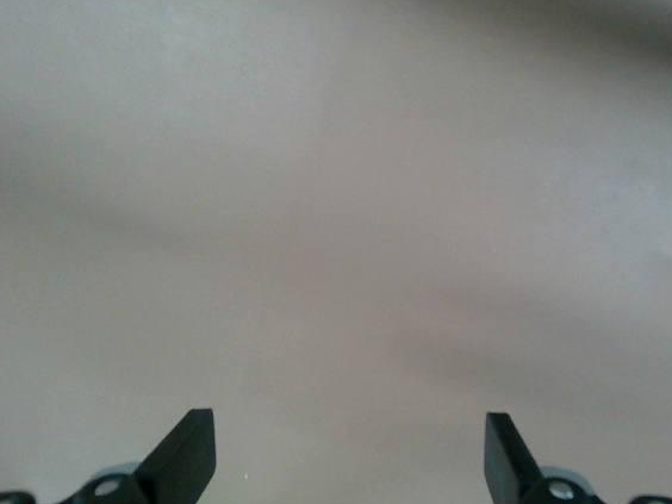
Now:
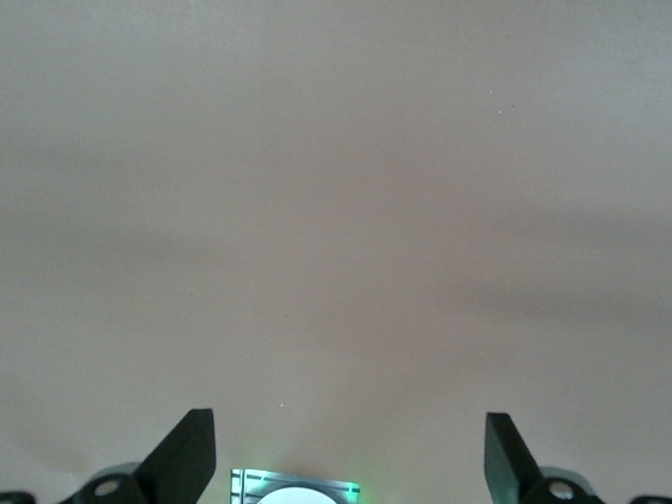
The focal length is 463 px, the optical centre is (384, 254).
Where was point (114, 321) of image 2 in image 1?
[104, 367]
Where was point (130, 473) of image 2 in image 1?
on the gripper
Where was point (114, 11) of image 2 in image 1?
[184, 103]
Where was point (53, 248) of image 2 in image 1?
[64, 289]
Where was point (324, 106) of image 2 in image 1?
[347, 214]
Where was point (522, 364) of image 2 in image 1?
[478, 467]
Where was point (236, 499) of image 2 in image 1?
out of view
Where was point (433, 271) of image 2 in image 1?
[413, 370]
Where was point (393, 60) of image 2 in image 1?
[413, 189]
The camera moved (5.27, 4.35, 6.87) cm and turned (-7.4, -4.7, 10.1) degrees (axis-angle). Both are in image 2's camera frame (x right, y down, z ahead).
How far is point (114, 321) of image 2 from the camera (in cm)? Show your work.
Match in image 1: (104, 367)
Lens distortion: small
Without the rotation = (104, 367) rotated by (7.4, 4.7, -10.1) degrees = (177, 343)
Disparity in x = 177 - 114 = 63 px
Pixels from centre = 177 - 384 = -207 px
Depth = (focal length × move right - pixels from centre × move ahead) / disparity = (463 × 5.27 - (-207) × 6.87) / 63 = (2440.01 - (-1422.09)) / 63 = 3862.1 / 63 = 61.3 cm
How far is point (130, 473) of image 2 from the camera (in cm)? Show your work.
Match in image 1: it moves with the camera, so can't triangulate
Depth ≈ 11.1 cm
